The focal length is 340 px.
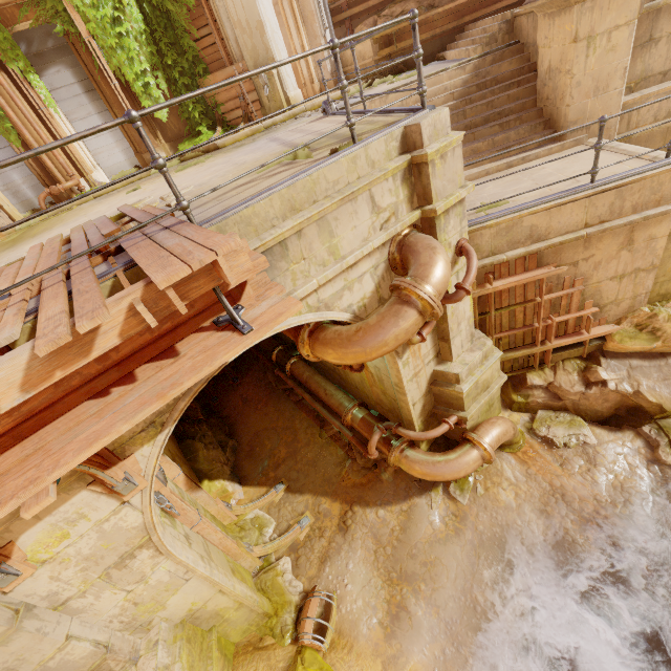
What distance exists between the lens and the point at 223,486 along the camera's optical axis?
8.09 m

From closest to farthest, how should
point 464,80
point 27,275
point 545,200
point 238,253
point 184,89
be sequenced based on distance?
point 238,253
point 27,275
point 545,200
point 464,80
point 184,89

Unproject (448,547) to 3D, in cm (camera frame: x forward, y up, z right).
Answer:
(634, -401, 213)

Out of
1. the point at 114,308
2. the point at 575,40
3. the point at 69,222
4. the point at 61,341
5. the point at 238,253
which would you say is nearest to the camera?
the point at 61,341

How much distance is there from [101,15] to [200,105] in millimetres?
3022

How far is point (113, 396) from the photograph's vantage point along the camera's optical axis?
2658mm

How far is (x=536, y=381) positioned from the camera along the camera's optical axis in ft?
24.4

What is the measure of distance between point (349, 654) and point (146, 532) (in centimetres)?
412

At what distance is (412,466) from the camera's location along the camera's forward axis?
21.2 feet

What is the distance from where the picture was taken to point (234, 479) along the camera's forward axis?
27.8ft

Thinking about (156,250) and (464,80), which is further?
(464,80)

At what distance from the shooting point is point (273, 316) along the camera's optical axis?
2.87m

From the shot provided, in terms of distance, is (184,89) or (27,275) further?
(184,89)

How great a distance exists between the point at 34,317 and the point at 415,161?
4264 mm

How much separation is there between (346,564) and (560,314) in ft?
21.6

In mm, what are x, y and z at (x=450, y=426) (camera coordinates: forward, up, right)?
(6398, -1730, 2189)

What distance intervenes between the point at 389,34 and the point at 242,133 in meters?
5.69

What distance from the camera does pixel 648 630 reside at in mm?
5238

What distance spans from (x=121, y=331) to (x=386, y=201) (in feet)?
10.9

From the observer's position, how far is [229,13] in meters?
9.66

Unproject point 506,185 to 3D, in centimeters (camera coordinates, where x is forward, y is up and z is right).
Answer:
(655, 294, 335)

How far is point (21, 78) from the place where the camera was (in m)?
9.23

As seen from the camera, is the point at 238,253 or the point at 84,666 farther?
the point at 84,666
